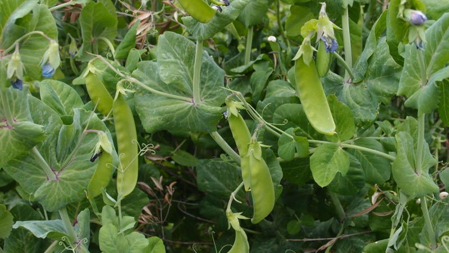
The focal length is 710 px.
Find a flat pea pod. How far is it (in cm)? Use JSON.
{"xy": [125, 146], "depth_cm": 59.7}
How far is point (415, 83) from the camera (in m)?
0.540
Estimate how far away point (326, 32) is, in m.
0.524
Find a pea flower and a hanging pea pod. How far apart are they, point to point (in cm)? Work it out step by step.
Pea flower: pixel (50, 60), depth ≈ 51.2 cm
Hanging pea pod: pixel (239, 138), depth ≈ 56.1 cm
Difference across the image ≈ 14.8 cm
Depth difference = 56.1 - 51.2 = 4.9 cm
Total distance = √(difference across the image² + depth difference²) = √(14.8² + 4.9²) = 15.6 cm
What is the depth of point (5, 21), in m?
0.533
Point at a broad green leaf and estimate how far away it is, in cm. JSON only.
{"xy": [170, 107], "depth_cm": 60.4}
